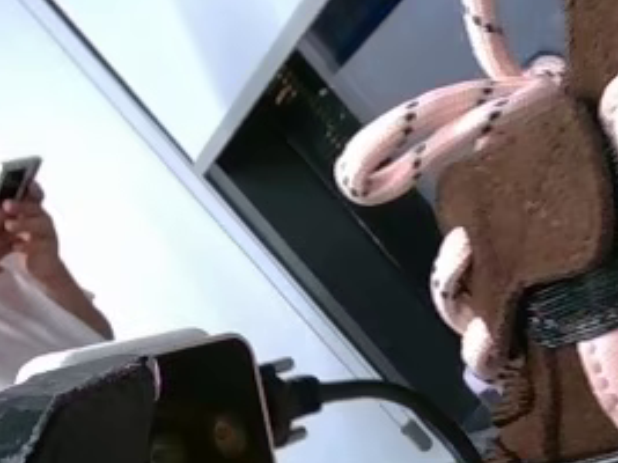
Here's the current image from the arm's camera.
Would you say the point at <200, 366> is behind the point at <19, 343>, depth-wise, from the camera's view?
no
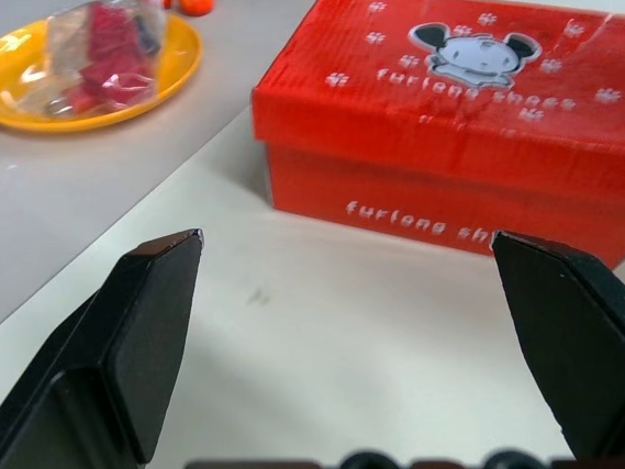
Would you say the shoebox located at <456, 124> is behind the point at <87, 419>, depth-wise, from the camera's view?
yes
